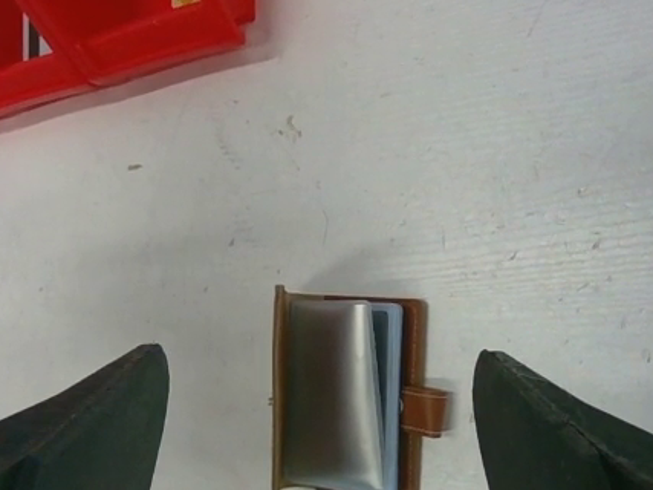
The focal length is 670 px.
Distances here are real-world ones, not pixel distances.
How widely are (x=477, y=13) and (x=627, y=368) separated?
18.1 cm

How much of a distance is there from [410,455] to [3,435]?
25.7 cm

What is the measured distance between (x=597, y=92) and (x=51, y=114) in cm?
38.3

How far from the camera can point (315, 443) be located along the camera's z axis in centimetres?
32.9

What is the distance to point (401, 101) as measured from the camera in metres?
0.35

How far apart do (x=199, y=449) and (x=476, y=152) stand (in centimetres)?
23.5

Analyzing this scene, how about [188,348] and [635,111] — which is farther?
[188,348]

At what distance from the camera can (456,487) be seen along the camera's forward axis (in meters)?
0.31

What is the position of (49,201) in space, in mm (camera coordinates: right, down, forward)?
(-203, -32, 489)

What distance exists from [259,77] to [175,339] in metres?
0.17

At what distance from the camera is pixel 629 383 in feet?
0.91

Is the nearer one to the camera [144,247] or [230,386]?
[230,386]

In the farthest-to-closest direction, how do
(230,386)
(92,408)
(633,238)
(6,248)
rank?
(6,248), (230,386), (633,238), (92,408)

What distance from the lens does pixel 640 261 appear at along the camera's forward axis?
27.9 centimetres

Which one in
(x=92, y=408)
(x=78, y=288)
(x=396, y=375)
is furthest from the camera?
(x=78, y=288)

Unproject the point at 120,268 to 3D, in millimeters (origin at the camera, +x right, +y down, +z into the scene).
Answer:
(-138, 16, 444)

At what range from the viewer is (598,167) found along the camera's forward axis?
0.959 ft

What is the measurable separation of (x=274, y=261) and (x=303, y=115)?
0.08m

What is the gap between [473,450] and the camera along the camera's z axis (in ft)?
1.01

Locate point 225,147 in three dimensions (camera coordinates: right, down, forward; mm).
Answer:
(-61, -58, 405)

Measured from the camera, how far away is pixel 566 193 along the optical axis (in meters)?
0.30

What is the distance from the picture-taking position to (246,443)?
377mm

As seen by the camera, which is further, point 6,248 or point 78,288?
point 6,248
